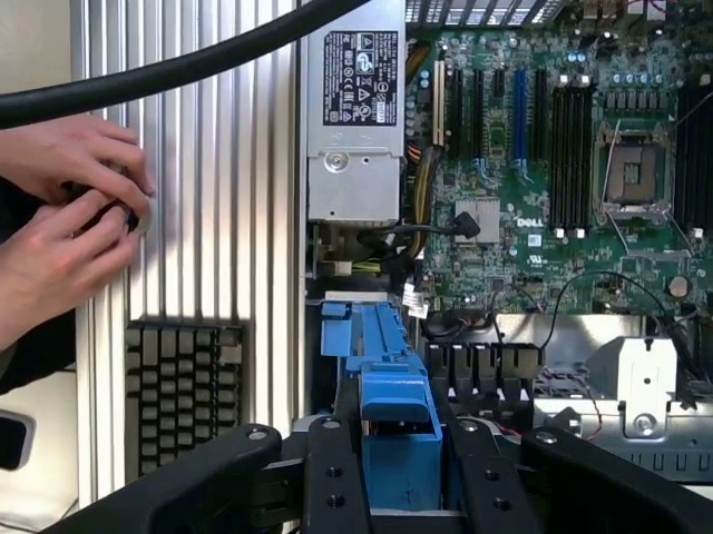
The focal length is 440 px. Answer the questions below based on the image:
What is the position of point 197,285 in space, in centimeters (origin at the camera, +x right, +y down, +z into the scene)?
(-17.5, 1.5, 48.4)

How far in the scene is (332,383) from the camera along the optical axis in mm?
355

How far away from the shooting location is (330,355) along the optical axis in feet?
1.044

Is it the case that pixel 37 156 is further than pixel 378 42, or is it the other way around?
pixel 37 156

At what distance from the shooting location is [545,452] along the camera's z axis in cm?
9.9

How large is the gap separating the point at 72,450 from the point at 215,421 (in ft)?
1.038

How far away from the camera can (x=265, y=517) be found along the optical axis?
0.329 ft

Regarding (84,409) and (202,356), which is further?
(84,409)

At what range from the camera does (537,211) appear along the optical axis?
17.56 inches

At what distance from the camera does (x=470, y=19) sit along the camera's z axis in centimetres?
42.4

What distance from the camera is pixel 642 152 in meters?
0.437

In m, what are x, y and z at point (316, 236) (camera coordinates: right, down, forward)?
(-0.029, -0.027, 0.331)

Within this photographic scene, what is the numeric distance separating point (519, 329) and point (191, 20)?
0.482 meters

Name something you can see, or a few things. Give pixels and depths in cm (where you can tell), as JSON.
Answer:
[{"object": "keyboard", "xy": [183, 391], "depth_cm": 45.5}, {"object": "blue bracket", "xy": [359, 332]}]

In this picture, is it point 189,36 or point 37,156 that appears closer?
point 37,156

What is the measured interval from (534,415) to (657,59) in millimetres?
374

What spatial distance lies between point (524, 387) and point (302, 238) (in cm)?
23.2

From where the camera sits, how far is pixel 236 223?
18.85 inches
